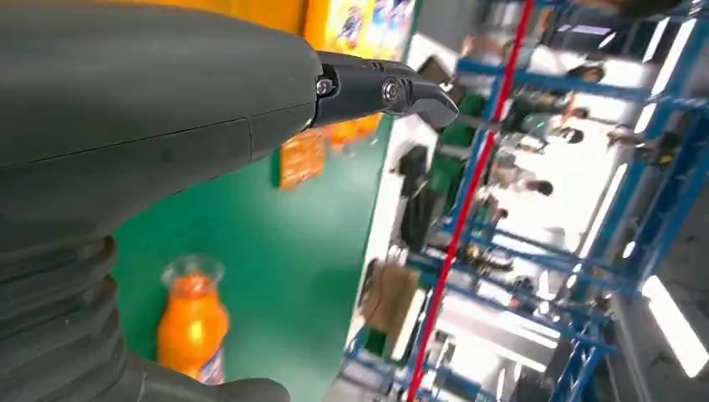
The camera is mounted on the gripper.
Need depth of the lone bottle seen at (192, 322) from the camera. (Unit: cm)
Around 40.0 centimetres

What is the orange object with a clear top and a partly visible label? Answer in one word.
Bottle

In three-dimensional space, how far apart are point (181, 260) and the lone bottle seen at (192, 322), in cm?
Around 7.1 centimetres

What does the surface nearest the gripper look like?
It is a plain, smooth green surface.

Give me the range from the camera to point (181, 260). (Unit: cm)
Around 41.6 centimetres

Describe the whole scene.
A dark gripper reaches over a green surface holding an orange bottle and some orange and yellow packaged items. Beyond it is a busy, brightly lit indoor space with blue metal framing, a red bar and several people. The view is tilted sideways and the background is blurry.

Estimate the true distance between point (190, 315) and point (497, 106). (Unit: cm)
Around 200.8 centimetres

